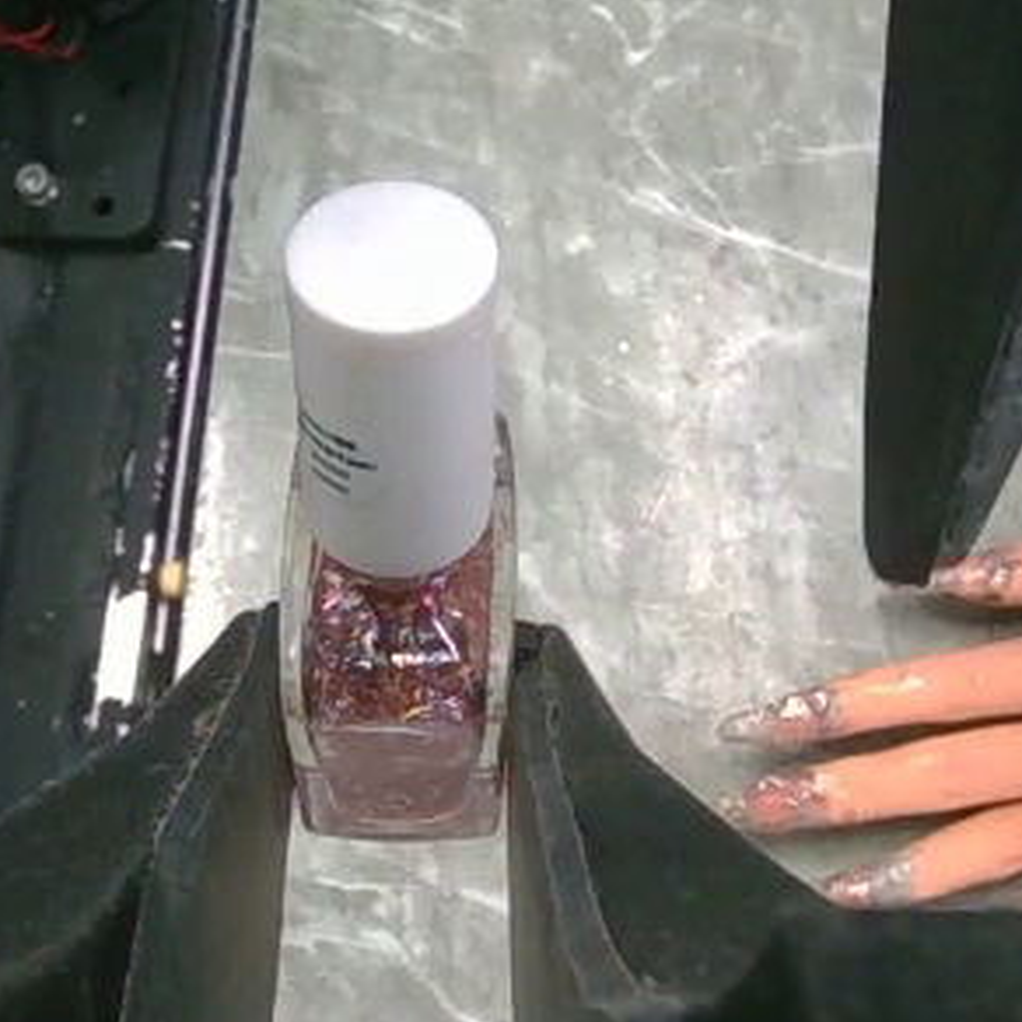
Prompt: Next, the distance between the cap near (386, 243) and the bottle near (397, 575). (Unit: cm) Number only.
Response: 3

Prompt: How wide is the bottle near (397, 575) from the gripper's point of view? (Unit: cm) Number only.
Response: 2

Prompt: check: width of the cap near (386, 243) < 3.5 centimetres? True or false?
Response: true

